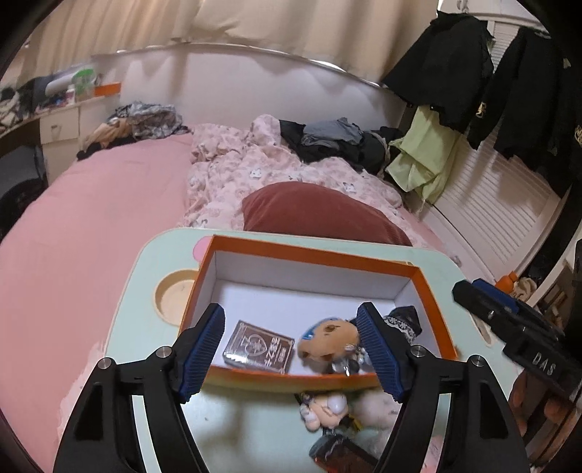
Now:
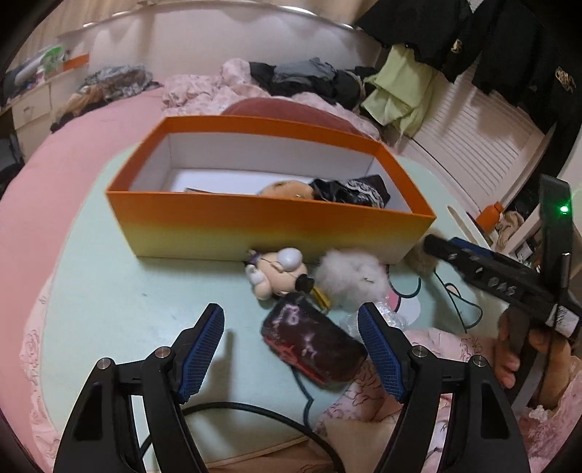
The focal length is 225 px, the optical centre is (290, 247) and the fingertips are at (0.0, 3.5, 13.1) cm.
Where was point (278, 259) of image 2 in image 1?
[328, 405]
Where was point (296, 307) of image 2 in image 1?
[340, 443]
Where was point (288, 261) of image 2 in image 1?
[336, 408]
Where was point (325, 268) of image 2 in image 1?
[362, 407]
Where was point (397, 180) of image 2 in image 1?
[428, 308]
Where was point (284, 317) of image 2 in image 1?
[332, 451]
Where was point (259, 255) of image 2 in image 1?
[312, 398]
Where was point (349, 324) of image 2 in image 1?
[375, 444]
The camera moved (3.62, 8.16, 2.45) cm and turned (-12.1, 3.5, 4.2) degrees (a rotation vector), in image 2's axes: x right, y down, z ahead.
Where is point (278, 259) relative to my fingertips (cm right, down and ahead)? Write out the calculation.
In image 1: (328, 405)
Lens distortion: too large to triangulate
Depth ≈ 14.3 cm
Right of the camera = (x − centre x) × depth / focal length = (278 − 290) × 14.3 / 225 = -0.8 cm
Down from the camera = (y − centre y) × depth / focal length = (259 − 247) × 14.3 / 225 = 0.8 cm
From the fingertips = (right, down, depth) − fingertips = (-0.8, 0.8, 14.3) − (0.0, 3.5, 13.1) = (-0.8, -2.7, 1.2) cm
Between the fingers? no
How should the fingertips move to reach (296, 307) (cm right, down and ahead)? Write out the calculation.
In image 1: (340, 443)
Lens distortion: too large to triangulate
Depth ≈ 11.8 cm
Right of the camera = (x − centre x) × depth / focal length = (296 − 290) × 11.8 / 225 = 0.3 cm
Down from the camera = (y − centre y) × depth / focal length = (307 − 247) × 11.8 / 225 = 3.1 cm
From the fingertips = (right, down, depth) − fingertips = (0.3, 3.1, 11.8) − (0.0, 3.5, 13.1) = (0.3, -0.4, -1.3) cm
Between the fingers? yes
